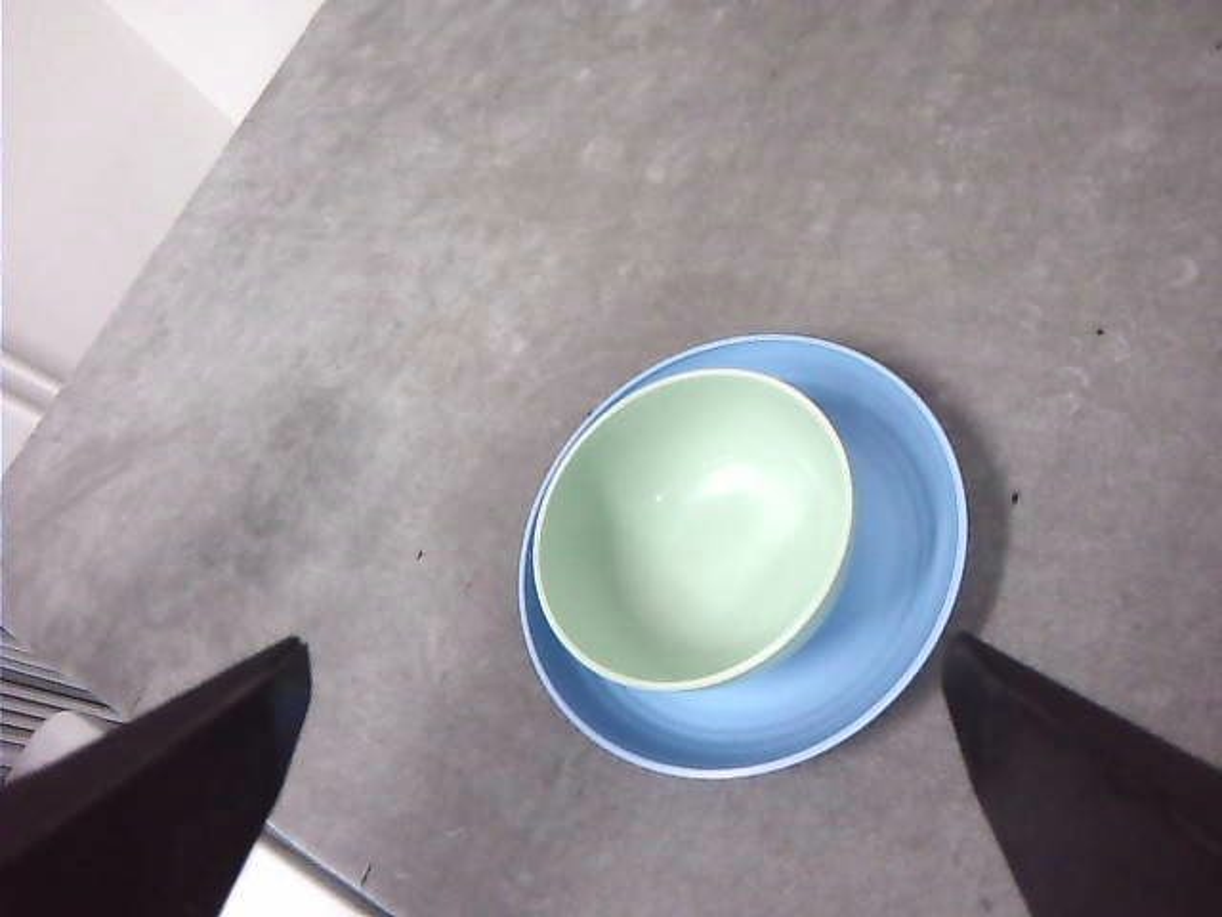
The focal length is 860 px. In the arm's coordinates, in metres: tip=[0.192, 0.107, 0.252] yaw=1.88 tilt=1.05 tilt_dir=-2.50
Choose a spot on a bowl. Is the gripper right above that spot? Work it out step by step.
Bowl: at (692, 530)
Going straight down, the gripper lands at: (961, 885)
Gap right in the picture ≈ -0.086 m
Gap up in the picture ≈ 0.149 m
Picture right, in the arm's axes = (cos(yaw), sin(yaw)) = (cos(1.88), sin(1.88)) = (-0.304, 0.953)
Picture up, in the arm's axes = (-sin(yaw), cos(yaw)) = (-0.953, -0.304)
Move = gap right × picture right + gap up × picture up = -0.086 × (-0.304, 0.953) + 0.149 × (-0.953, -0.304) = (-0.116, -0.127) m
New position = tip + move = (0.192, 0.107) + (-0.116, -0.127) = (0.076, -0.020) m
Distance to move = √((-0.116)² + (-0.127)²) = 0.172 m
Lined up (within 0.02 m)? 0.172 ≥ 0.02, so no
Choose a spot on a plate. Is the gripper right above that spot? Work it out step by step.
Plate: at (898, 575)
Going straight down, the gripper lands at: (961, 885)
Gap right in the picture ≈ 0.000 m
Gap up in the picture ≈ 0.110 m
Picture right, in the arm's axes = (cos(yaw), sin(yaw)) = (cos(1.88), sin(1.88)) = (-0.304, 0.953)
Picture up, in the arm's axes = (-sin(yaw), cos(yaw)) = (-0.953, -0.304)
Move = gap right × picture right + gap up × picture up = 0.000 × (-0.304, 0.953) + 0.110 × (-0.953, -0.304) = (-0.105, -0.033) m
New position = tip + move = (0.192, 0.107) + (-0.105, -0.033) = (0.087, 0.074) m
Distance to move = √((-0.105)² + (-0.033)²) = 0.110 m
Lined up (within 0.02 m)? 0.110 ≥ 0.02, so no
